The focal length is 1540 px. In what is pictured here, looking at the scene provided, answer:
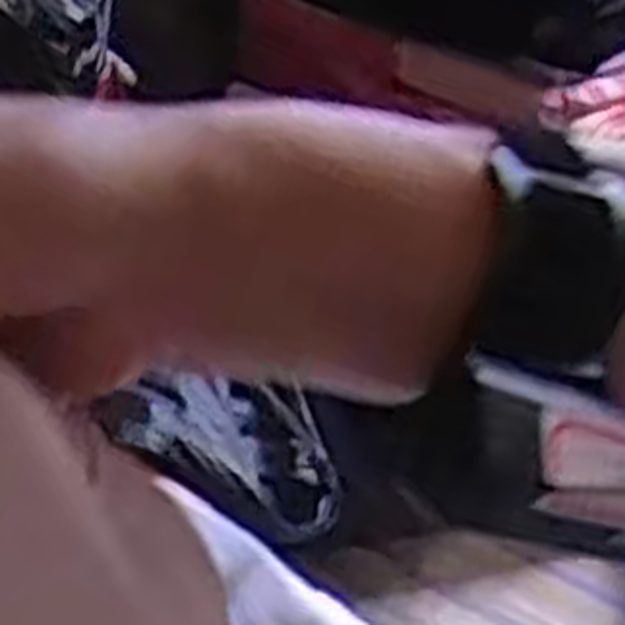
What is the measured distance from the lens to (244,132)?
12.66 inches

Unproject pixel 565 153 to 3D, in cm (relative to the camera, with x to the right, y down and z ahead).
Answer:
(5.9, -3.7, 35.6)

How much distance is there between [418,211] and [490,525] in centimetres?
7.1

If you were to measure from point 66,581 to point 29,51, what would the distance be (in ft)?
3.384

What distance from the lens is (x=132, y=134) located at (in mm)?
312

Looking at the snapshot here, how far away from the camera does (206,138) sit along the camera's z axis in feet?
1.029

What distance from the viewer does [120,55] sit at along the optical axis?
1415 mm

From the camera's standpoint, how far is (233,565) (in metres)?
0.366

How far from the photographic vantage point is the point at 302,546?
90.0cm

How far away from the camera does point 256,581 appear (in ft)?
1.233

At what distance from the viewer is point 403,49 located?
48.26 inches

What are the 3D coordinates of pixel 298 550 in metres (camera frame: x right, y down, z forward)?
(-0.008, 0.139, 0.901)

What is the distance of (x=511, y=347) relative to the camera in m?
0.345

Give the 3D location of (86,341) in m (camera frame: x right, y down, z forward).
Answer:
(-0.047, 0.006, 0.322)
